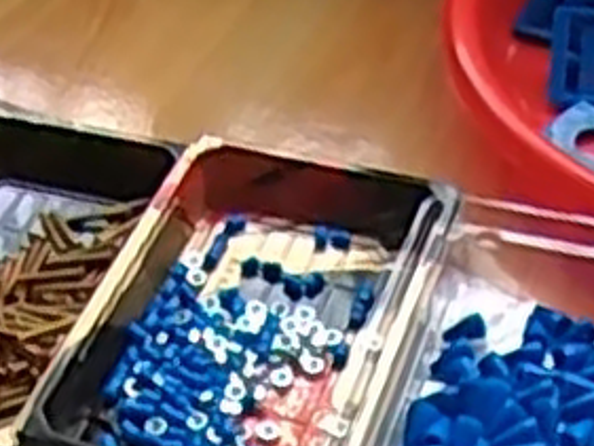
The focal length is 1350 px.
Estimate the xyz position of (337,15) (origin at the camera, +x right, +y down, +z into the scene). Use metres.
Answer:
(0.019, -0.099, 0.651)

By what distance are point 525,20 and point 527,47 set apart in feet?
0.089

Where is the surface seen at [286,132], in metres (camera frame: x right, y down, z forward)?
(-0.005, -0.040, 0.594)

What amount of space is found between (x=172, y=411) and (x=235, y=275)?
72mm

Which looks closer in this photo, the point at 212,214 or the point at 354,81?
the point at 212,214

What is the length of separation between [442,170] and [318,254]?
7.3cm

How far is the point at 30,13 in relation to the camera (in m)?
0.673

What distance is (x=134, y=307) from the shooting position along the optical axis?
1.619ft

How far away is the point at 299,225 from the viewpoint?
1.761 ft

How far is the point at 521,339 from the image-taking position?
1.580 feet

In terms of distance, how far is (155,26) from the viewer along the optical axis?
25.96 inches

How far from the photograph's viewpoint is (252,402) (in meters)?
0.467

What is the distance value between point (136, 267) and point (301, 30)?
0.192 metres

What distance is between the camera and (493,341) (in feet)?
1.588

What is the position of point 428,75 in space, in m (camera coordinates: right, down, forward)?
(0.059, -0.066, 0.610)

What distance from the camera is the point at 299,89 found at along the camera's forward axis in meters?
0.616

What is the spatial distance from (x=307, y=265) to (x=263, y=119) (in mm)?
104

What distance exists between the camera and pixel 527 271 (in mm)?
509

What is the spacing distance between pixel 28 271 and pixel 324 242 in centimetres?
11.4
